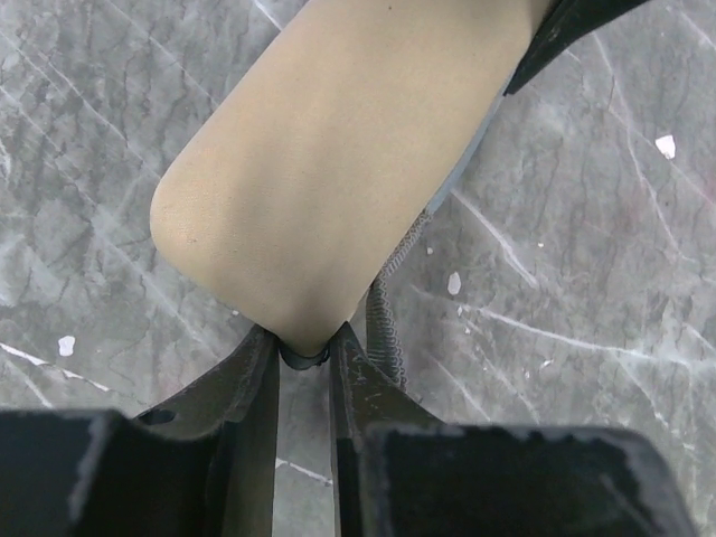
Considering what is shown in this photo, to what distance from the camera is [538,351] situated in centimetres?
18.8

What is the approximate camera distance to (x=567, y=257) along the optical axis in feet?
0.63

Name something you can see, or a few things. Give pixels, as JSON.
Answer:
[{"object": "small dark nub", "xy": [304, 359]}]

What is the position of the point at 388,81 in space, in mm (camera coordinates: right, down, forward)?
(8, -48, 125)

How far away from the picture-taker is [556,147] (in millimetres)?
197

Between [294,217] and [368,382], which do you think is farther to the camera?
[294,217]

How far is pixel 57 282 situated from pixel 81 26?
3.80 inches

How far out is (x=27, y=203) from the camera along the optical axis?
16.6cm

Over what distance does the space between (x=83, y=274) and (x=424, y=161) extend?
126mm

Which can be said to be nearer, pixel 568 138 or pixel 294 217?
pixel 294 217

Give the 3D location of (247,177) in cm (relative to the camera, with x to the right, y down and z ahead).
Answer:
(-2.8, -2.3, 12.1)

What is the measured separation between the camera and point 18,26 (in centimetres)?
17.1

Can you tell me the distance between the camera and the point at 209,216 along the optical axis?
0.395ft

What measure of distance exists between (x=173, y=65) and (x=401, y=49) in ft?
0.32

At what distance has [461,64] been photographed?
12.8 centimetres

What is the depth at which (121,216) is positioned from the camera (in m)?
0.17

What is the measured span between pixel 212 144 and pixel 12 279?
3.91 inches

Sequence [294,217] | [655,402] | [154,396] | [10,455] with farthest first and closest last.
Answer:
[655,402] → [154,396] → [294,217] → [10,455]
